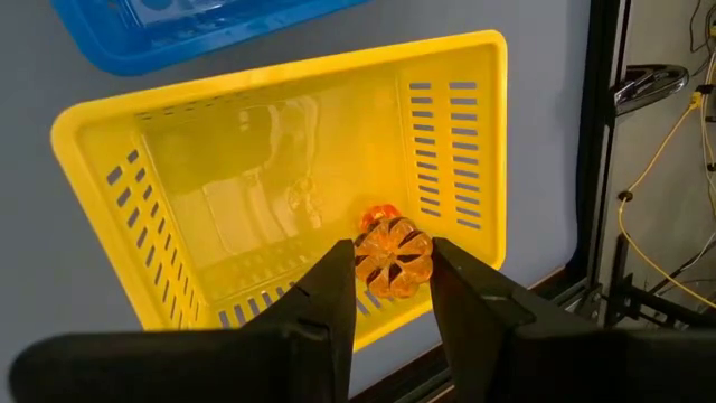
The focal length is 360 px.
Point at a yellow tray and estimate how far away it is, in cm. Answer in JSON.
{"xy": [280, 168], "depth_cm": 17.2}
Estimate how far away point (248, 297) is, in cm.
17.6
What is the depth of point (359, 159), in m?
0.191
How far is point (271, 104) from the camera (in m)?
0.161
